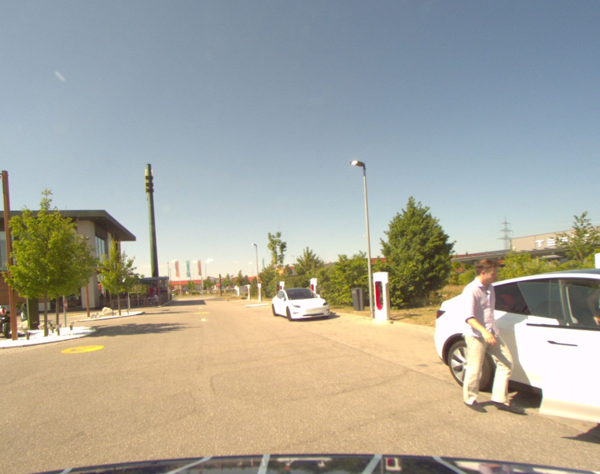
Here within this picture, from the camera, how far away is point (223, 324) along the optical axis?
572 inches

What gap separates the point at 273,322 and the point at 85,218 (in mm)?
24588

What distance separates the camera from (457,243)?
1905 centimetres

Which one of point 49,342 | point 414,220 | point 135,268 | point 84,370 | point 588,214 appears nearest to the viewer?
point 84,370

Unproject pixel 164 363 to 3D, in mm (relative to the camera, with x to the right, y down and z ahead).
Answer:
(-3162, 2912, 7083)

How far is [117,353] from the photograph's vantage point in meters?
8.32

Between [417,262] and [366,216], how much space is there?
4.09m

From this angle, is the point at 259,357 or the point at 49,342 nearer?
the point at 259,357

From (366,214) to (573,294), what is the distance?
9476 mm

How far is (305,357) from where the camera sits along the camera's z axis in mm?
7607

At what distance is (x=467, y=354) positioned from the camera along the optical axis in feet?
12.3

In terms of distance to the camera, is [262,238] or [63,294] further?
[262,238]

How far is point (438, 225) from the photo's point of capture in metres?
18.4

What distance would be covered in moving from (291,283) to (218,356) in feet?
76.3

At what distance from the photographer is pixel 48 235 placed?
35.8ft

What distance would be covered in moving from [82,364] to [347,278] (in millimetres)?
14077

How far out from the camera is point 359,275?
1941cm

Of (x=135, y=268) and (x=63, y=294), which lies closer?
(x=63, y=294)

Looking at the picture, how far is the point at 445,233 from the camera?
1905 cm

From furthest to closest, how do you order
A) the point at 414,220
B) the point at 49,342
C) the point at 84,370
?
1. the point at 414,220
2. the point at 49,342
3. the point at 84,370

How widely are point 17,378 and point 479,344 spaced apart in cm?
828

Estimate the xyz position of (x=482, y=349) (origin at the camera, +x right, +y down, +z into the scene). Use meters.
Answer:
(2.08, 1.31, 3.86)

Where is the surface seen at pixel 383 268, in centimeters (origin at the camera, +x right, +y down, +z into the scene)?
(397, 161, 1645)
